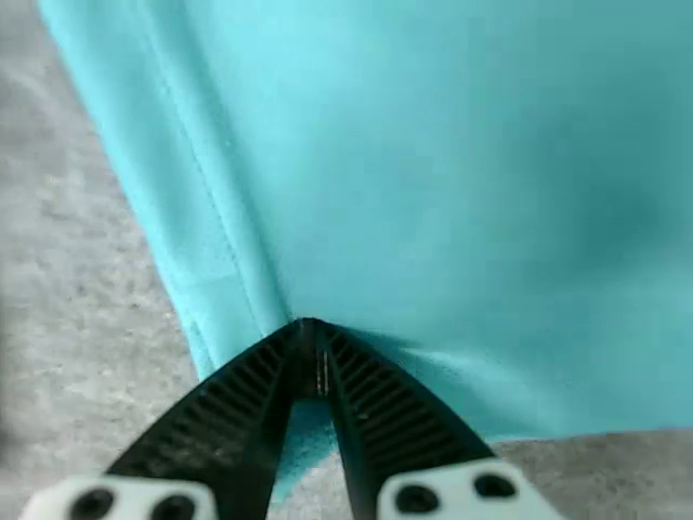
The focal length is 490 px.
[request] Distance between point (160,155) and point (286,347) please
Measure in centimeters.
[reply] 5.1 cm
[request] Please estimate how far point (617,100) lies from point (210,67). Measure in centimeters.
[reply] 7.8 cm
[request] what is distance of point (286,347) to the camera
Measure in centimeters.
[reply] 11.5 cm
